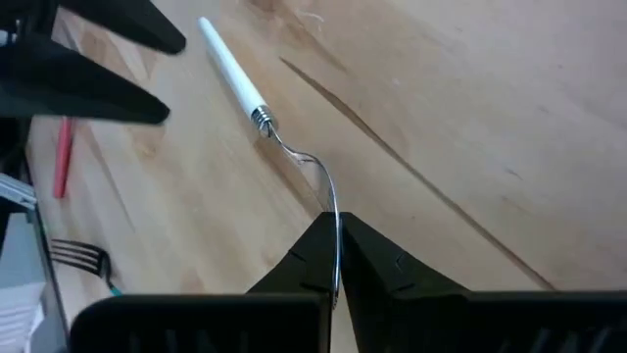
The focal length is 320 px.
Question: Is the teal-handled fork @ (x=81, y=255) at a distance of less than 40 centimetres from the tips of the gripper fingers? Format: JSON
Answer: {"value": true}

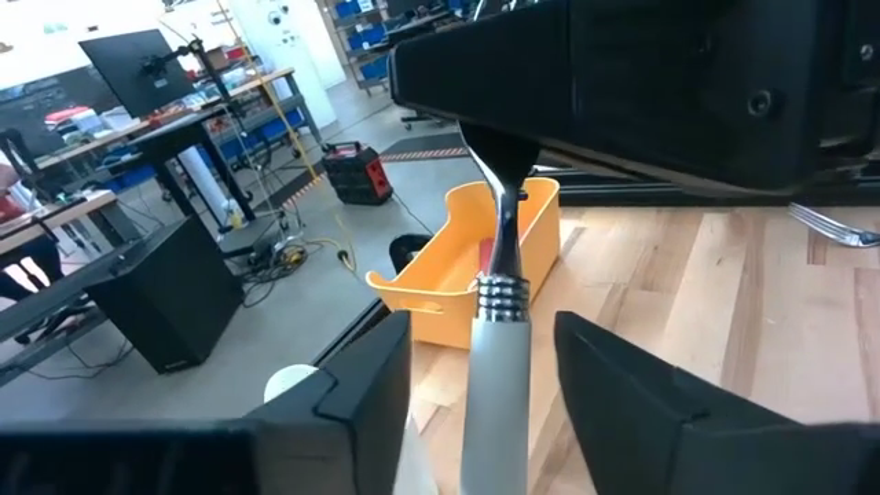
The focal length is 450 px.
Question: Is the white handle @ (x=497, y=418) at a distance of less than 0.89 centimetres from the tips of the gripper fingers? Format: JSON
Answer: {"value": false}

